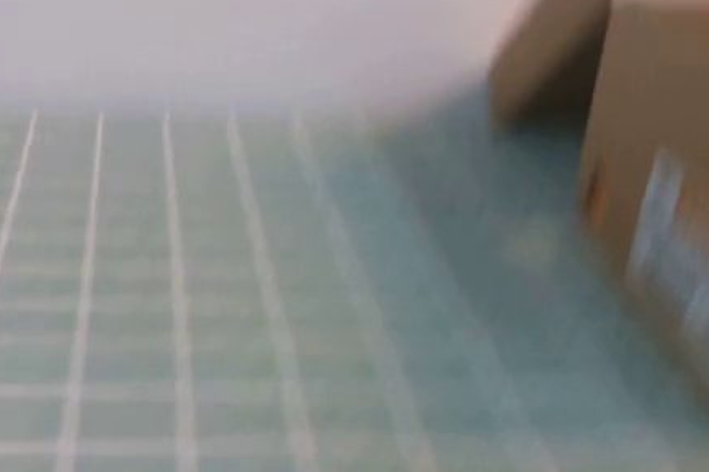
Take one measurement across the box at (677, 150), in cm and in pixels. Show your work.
Actual size ≈ 17.1 cm
Edge pixels: (677, 5), (677, 351)
Size in pixels = 351 - 5 = 346 px
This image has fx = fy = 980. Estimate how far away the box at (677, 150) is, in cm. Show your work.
Depth = focal length * actual size / size in pixels = 980 * 17.1 / 346 = 48.4 cm
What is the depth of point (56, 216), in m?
0.552
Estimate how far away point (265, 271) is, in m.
0.512
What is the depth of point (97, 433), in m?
0.389
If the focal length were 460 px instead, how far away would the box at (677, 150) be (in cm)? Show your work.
Depth = focal length * actual size / size in pixels = 460 * 17.1 / 346 = 22.7 cm
